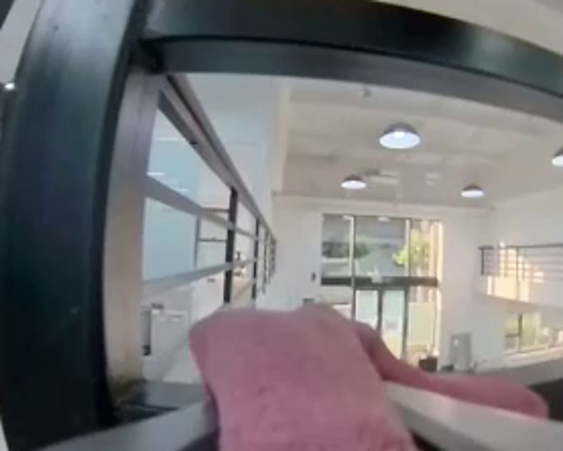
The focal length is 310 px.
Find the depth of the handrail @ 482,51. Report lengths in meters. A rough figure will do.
It's 0.12 m away.
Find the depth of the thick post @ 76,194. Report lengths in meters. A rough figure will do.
It's 0.11 m away.
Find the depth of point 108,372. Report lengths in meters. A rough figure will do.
It's 0.11 m away.
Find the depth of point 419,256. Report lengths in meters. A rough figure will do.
It's 6.47 m away.
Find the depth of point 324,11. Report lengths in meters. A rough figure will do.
It's 0.12 m away.
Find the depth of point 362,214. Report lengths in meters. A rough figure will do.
It's 6.79 m away.
